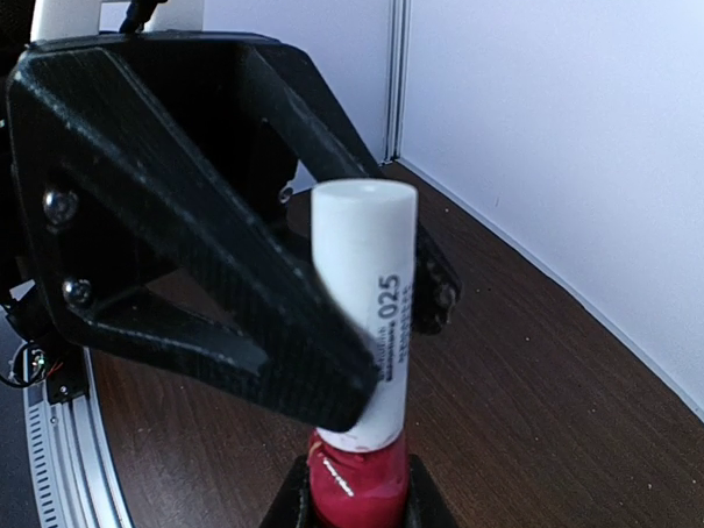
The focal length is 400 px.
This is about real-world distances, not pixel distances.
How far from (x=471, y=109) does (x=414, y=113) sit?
16.9cm

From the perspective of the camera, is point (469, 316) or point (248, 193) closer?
point (248, 193)

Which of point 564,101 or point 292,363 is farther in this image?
point 564,101

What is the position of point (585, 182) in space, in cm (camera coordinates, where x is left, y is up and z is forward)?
(-35.8, 12.5, 52.4)

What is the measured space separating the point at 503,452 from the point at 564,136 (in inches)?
18.17

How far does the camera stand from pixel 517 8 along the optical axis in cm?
49.3

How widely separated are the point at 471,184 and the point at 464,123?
12.1 cm

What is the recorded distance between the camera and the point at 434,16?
63.8cm

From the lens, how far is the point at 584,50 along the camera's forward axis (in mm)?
436

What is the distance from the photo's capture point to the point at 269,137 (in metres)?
0.097

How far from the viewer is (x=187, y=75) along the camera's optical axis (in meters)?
0.082

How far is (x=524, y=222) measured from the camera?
2.175 ft

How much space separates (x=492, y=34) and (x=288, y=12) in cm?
35.2

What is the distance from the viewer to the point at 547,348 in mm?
514

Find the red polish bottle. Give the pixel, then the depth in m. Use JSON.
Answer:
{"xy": [358, 482], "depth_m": 0.062}

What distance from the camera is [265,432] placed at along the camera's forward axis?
42.7cm

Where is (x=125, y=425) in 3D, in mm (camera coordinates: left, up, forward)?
(288, -205, 416)
